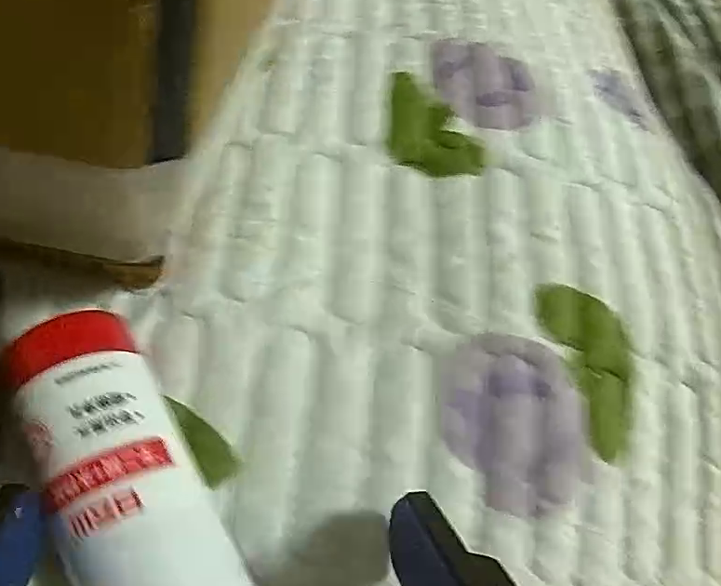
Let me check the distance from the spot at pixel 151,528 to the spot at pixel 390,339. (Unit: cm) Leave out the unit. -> 7.9
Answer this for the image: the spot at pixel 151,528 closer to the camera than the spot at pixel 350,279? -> yep
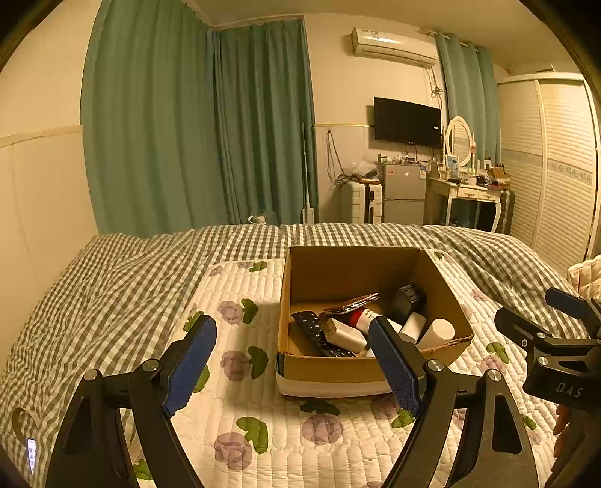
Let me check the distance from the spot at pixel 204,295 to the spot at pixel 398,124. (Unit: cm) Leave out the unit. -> 221.9
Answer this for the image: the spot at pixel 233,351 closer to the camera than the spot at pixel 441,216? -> yep
